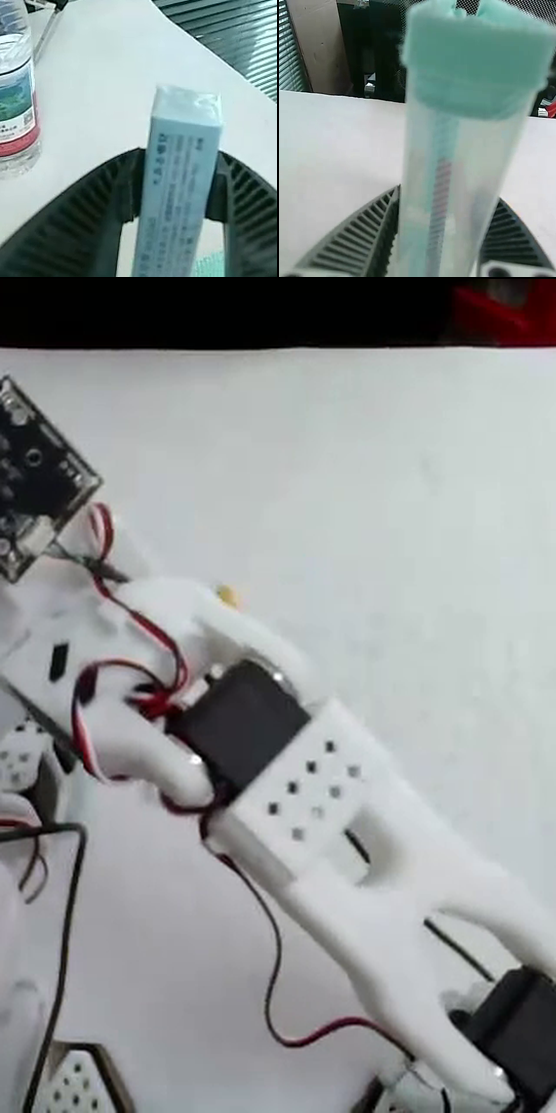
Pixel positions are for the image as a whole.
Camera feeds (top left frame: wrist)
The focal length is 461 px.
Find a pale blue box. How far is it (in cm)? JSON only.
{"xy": [181, 139], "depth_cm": 12.3}
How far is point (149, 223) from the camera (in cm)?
13.3
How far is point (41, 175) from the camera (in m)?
0.428
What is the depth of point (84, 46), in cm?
59.5
